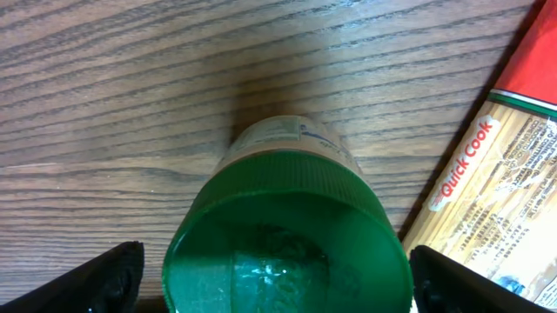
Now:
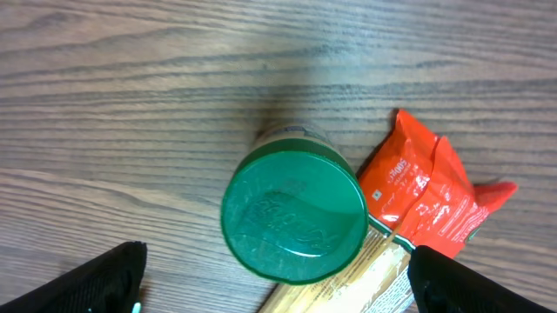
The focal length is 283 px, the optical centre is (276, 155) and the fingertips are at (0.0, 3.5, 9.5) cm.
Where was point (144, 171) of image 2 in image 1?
[177, 130]
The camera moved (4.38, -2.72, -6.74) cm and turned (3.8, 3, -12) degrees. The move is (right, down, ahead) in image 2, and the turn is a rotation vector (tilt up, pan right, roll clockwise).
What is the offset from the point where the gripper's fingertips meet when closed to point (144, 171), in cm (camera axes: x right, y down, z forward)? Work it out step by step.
Same point in image 1: (177, 130)
Lens distortion: small
With the camera's turn undone = (177, 130) rotated by (-3.8, -3, 12) degrees = (166, 127)
Disparity in y = 127 - 171 = -44 px
Pixels from centre = 127 - 155 = -28 px
Depth = (focal length * move down - pixels from centre * move ahead) / disparity = (283 * (-2.72) - (-28) * (-6.74)) / (-44) = (-769.76 - 188.72) / (-44) = -958.48 / (-44) = 21.8 cm
Right of the camera = (x - centre x) * depth / focal length = (144 - 276) * 21.8 / 283 = -10.2 cm
Down from the camera = (y - centre y) * depth / focal length = (171 - 155) * 21.8 / 283 = 1.2 cm
From the fingertips = (right, down, depth) - fingertips = (-10.2, 1.2, 21.8) - (0.0, 3.5, 9.5) = (-10.2, -2.3, 12.3) cm
Between the fingers? no
